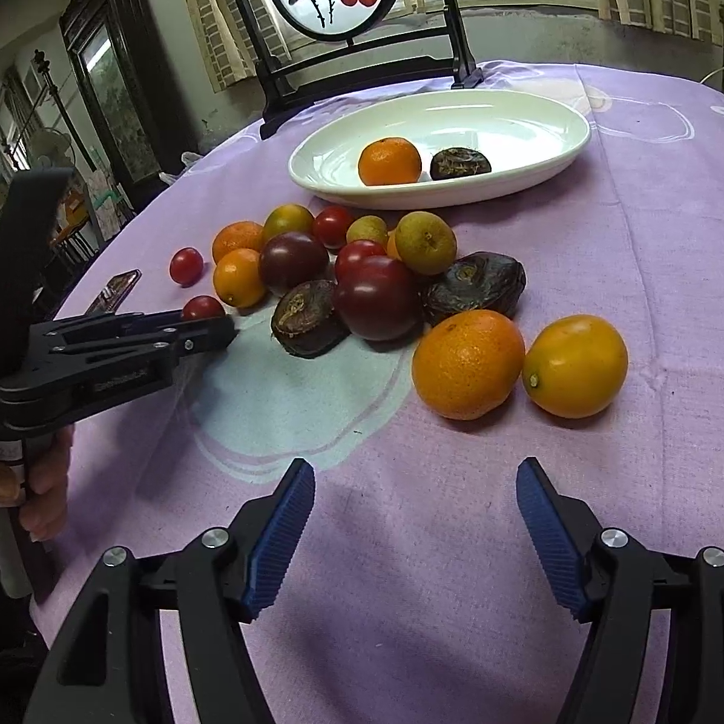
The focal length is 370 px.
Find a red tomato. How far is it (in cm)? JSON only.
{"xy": [187, 261], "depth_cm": 24.8}
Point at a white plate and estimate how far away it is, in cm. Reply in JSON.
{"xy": [530, 138], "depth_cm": 27.1}
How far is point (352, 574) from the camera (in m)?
0.12
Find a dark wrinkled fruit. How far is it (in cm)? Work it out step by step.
Position in the image: (483, 279)
Edge pixels: (423, 292), (525, 280)
Size in pixels = √((525 - 423)² + (292 - 280)²) = 103 px
Real size ≈ 4.5 cm
Depth = focal length × real size / size in pixels = 370 × 4.5 / 103 = 16.2 cm
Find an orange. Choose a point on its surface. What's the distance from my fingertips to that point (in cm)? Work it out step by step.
Where the fingertips would meet: pixel (419, 471), depth ≈ 12.9 cm
Orange: pixel (467, 364), depth ≈ 12.0 cm
Forward = object depth - fingertip depth = 12.0 - 12.9 = -0.9 cm
Right of the fingertips ≈ 1.5 cm
Down from the fingertips ≈ -3.8 cm
Straight-line distance = √(forward² + right² + down²) = √((-0.9)² + 1.5² + (-3.8)²) = 4.2 cm
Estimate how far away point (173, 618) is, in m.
0.11
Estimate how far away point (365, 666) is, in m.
0.09
